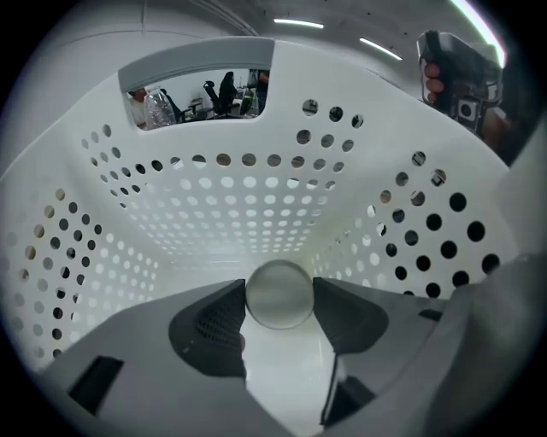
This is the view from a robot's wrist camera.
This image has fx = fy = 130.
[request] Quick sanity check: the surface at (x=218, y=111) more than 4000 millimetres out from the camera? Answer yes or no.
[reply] no
